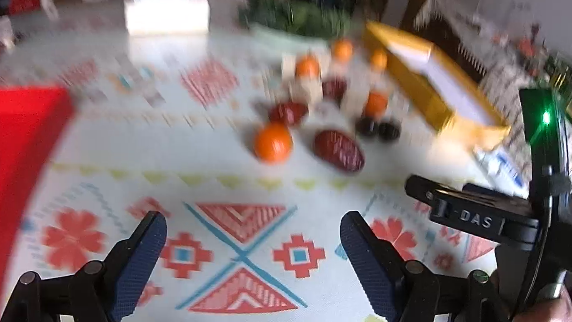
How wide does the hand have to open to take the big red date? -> 29 millimetres
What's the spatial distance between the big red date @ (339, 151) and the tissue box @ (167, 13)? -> 333 millimetres
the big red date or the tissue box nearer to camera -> the big red date
